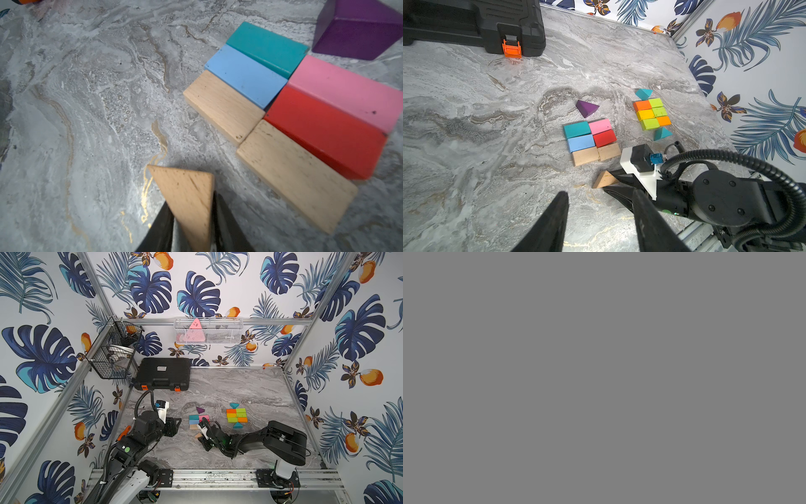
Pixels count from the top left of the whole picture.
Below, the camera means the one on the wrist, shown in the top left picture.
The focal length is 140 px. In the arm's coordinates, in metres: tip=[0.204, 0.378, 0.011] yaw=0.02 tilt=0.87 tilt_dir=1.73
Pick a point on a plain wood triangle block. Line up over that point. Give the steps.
Plain wood triangle block: pixel (189, 196)
Spot straight below the gripper: (196, 203)
Error right in the image ≈ 0.000 m
Error up in the image ≈ 0.005 m
Image right, in the arm's axes = (cos(yaw), sin(yaw)) = (cos(0.02), sin(0.02)) = (1.000, 0.020)
Image up, in the arm's axes = (-sin(yaw), cos(yaw)) = (-0.020, 1.000)
Move = error right × image right + error up × image up = 0.000 × (1.000, 0.020) + 0.005 × (-0.020, 1.000) = (0.000, 0.005) m
Target = tip + move = (0.204, 0.378) + (0.000, 0.005) = (0.204, 0.383) m
Distance to move = √(0.000² + 0.005²) = 0.005 m
Lined up to begin with (within 0.02 m)? 0.005 < 0.02, so yes
